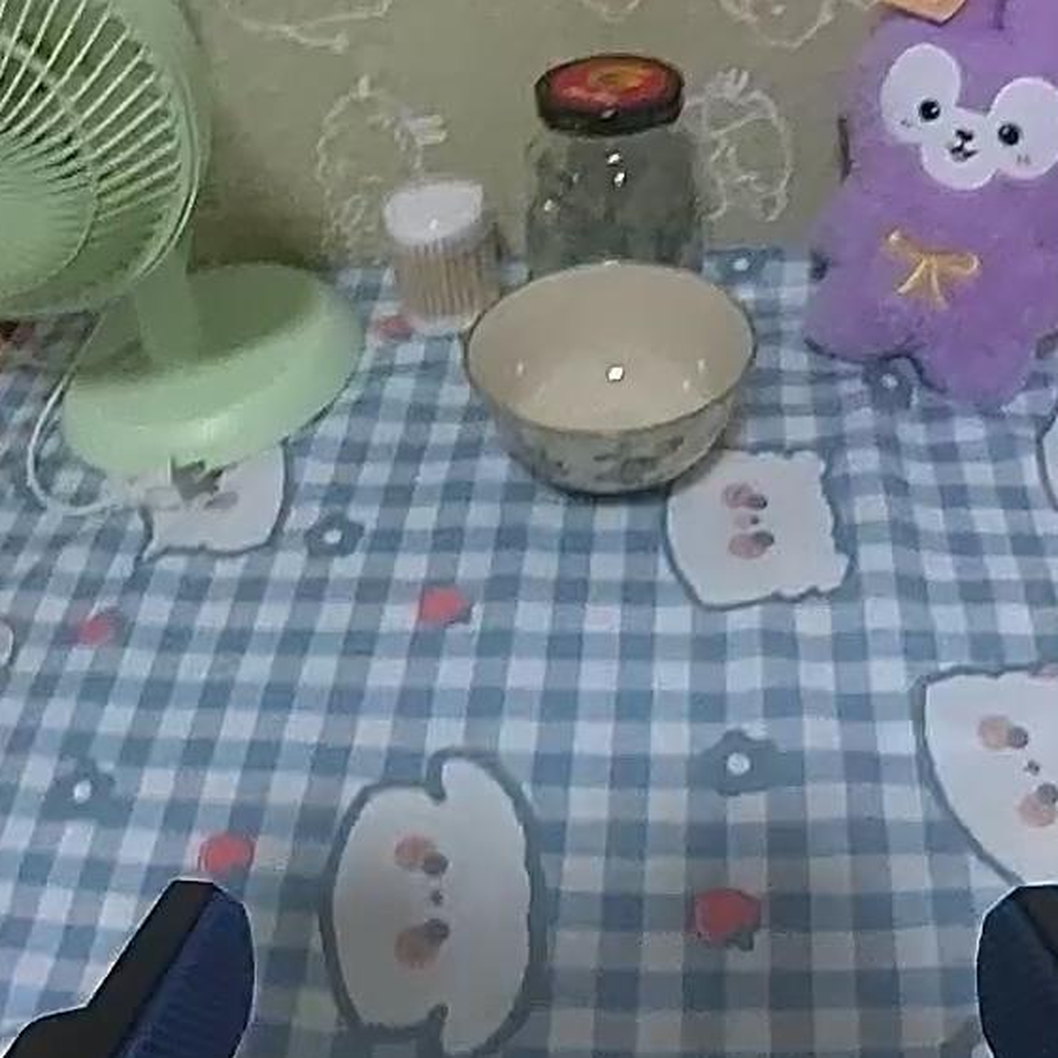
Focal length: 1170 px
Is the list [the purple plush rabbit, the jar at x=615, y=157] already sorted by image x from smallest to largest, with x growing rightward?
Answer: No.
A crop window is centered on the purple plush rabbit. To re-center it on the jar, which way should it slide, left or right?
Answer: Left.
